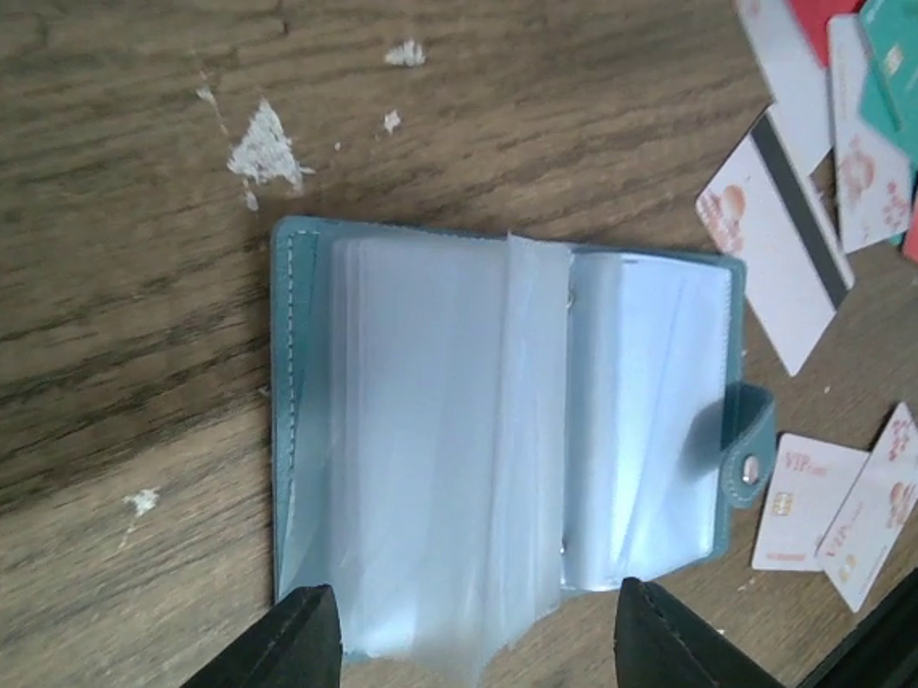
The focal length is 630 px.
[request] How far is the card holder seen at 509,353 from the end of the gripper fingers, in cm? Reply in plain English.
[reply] The separation between the fingertips and the card holder seen at 509,353 measures 7.1 cm.
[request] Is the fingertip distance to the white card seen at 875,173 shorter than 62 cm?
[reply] Yes.
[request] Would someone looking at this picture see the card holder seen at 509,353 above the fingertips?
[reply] Yes.
